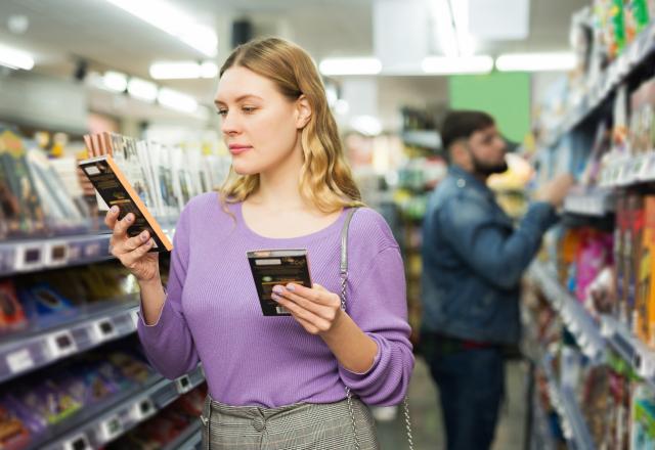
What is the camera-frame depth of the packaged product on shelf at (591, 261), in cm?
285.4
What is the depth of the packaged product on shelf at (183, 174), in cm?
179.3
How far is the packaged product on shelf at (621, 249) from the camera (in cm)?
215.2
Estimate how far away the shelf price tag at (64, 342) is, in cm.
177.1
